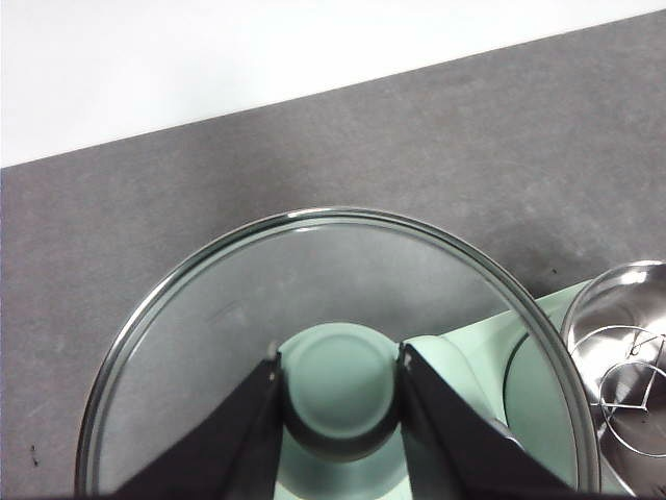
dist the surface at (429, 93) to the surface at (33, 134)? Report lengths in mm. 410 millimetres
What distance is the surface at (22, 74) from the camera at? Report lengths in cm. 38.8 centimetres
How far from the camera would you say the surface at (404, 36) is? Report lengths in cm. 52.1 centimetres
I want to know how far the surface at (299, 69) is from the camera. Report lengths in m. 0.501 metres
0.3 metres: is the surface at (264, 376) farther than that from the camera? no
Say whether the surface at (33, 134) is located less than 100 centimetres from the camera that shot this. yes
